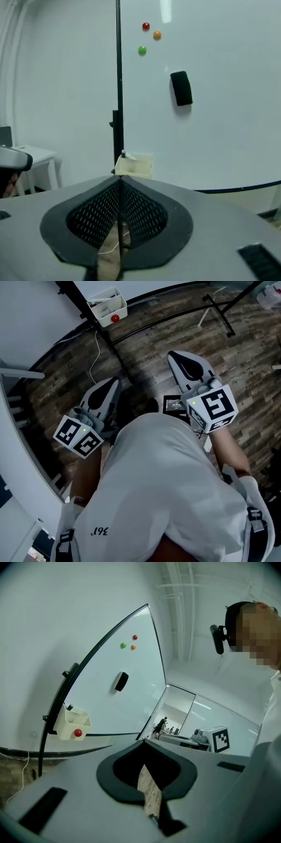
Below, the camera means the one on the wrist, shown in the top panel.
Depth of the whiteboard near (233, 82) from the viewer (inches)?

around 14.3 inches

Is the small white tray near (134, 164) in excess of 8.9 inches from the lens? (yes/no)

yes

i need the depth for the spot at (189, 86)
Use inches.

around 14.7 inches

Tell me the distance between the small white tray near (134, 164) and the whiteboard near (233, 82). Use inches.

around 18.1 inches

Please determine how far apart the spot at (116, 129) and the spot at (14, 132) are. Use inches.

around 64.4 inches

